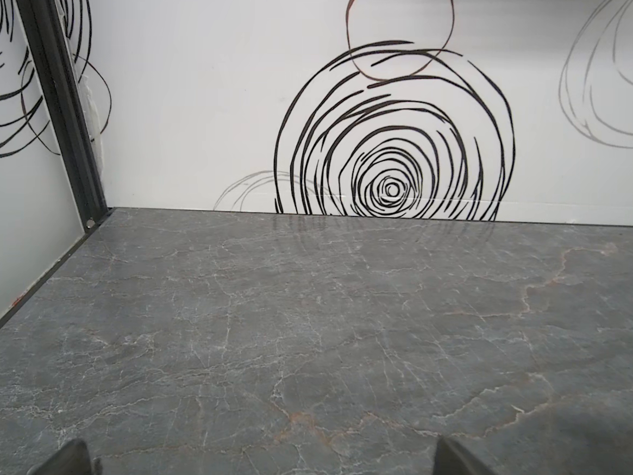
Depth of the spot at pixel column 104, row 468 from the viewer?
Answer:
That's 0.200 m.
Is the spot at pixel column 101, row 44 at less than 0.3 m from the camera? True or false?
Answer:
False
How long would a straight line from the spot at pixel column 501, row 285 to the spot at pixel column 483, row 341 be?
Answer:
It comes to 0.088 m.
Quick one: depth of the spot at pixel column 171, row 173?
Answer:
Maybe 0.512 m.
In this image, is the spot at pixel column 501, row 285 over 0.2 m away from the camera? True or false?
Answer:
True
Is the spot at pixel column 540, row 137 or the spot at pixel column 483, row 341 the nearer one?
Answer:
The spot at pixel column 483, row 341 is in front.
